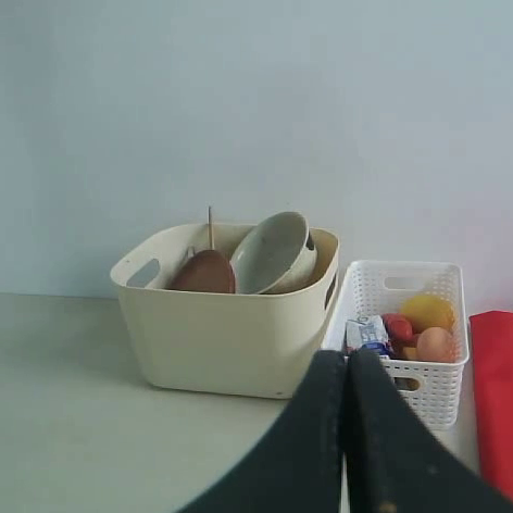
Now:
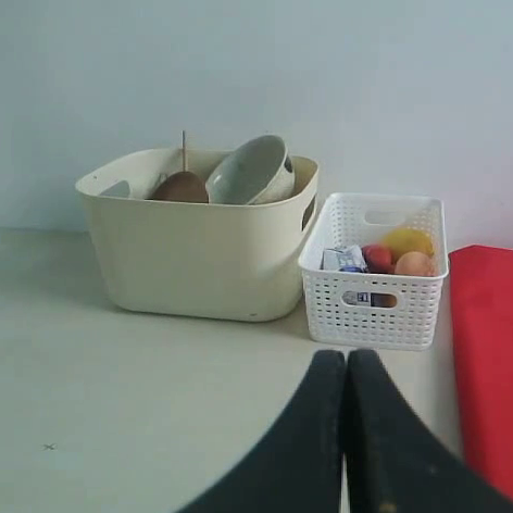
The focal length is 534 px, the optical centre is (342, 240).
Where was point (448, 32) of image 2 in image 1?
[461, 111]
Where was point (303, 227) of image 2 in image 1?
[326, 306]
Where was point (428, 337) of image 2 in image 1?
[452, 417]
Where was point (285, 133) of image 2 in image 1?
[305, 205]
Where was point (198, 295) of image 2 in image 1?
[226, 374]
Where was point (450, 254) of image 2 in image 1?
[470, 319]
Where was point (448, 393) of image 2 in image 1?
hidden
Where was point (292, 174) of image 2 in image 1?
[314, 251]
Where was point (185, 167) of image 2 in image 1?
[211, 245]
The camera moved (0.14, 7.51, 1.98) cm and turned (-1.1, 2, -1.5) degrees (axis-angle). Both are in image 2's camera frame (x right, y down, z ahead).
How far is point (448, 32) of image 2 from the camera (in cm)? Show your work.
Match in image 1: (461, 111)
Lens distortion: small
Corrected for the turn = (461, 111) rotated by (1.1, -2, 1.5) degrees = (446, 104)
Parallax in y = 104 - 32 = 72 px
Pixels from centre = 104 - 240 = -136 px
Depth = (focal length * move down - pixels from centre * move ahead) / parallax = (534 * 7.51 - (-136) * 1.98) / 72 = (4010.34 - (-269.28)) / 72 = 4279.62 / 72 = 59.4 cm
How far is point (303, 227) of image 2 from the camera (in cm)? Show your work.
Match in image 1: (326, 306)
Lens distortion: small
Corrected for the turn = (326, 306) rotated by (1.1, -2, 1.5) degrees = (306, 295)
Parallax in y = 295 - 227 = 68 px
Pixels from centre = 295 - 240 = 55 px
Depth = (focal length * move down - pixels from centre * move ahead) / parallax = (534 * 7.51 - 55 * 1.98) / 68 = (4010.34 - 108.9) / 68 = 3901.44 / 68 = 57.4 cm
